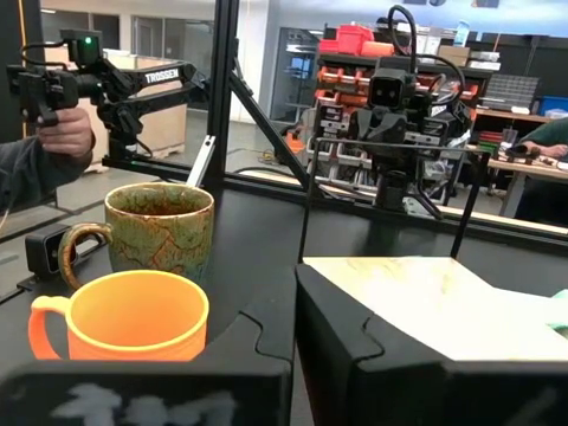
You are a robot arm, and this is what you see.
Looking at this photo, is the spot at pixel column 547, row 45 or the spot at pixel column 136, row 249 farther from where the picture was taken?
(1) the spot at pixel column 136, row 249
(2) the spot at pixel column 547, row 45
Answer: (2)
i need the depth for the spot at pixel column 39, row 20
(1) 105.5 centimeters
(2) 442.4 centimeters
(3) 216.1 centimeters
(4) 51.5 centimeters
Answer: (3)
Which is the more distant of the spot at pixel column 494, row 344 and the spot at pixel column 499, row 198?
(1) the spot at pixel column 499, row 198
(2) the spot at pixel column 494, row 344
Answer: (1)
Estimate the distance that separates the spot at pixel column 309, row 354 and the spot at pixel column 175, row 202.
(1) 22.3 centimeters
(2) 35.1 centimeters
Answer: (2)
